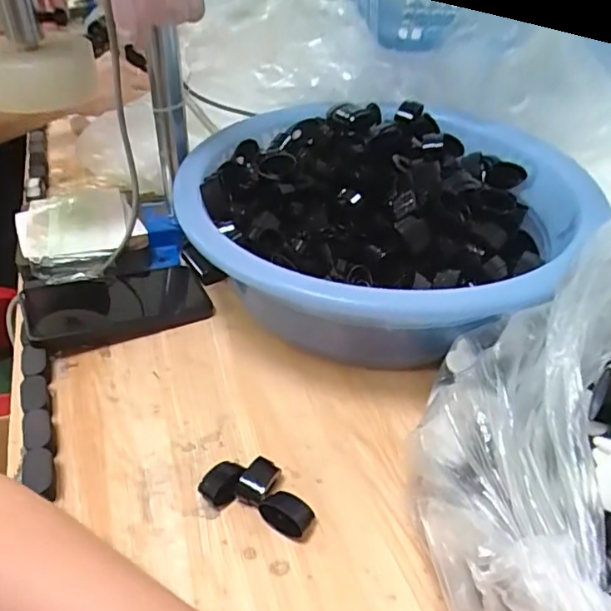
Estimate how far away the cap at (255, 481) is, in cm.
36.8
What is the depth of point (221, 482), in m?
0.360
